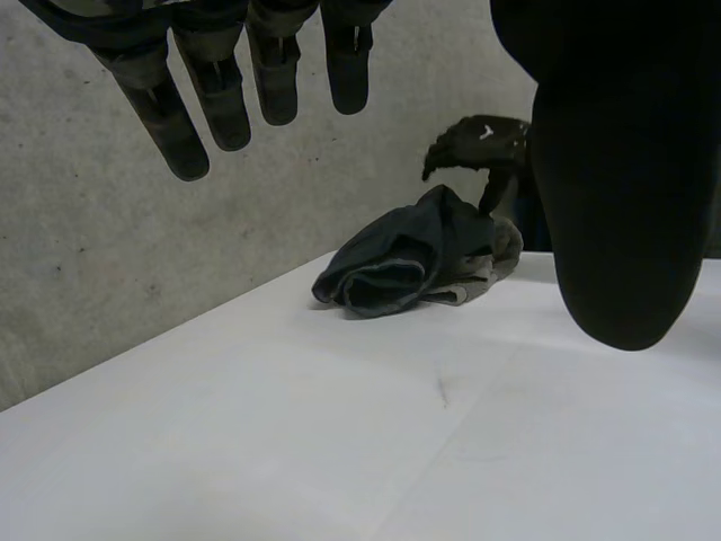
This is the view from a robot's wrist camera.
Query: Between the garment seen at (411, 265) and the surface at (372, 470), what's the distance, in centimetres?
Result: 32 cm.
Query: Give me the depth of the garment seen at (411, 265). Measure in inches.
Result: 24 in.
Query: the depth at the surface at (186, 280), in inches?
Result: 30 in.
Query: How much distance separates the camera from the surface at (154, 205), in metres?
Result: 0.71 m.
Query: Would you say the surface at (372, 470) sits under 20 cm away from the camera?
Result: No.
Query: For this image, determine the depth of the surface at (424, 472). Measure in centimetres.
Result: 34 cm.
